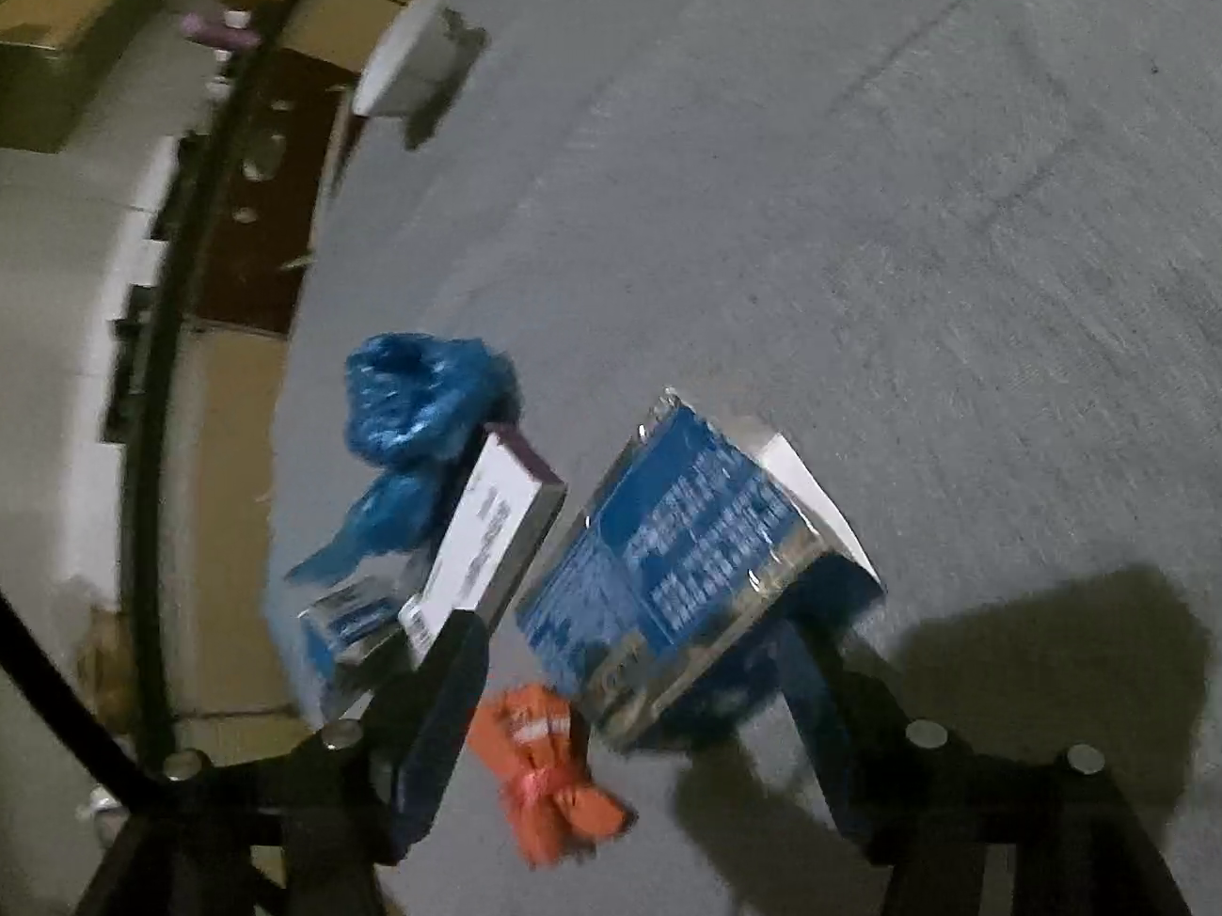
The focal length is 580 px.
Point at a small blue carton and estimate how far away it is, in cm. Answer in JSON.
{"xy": [708, 537], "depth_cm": 12.1}
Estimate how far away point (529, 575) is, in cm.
22.2
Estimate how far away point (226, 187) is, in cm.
55.0
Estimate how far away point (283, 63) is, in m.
0.645
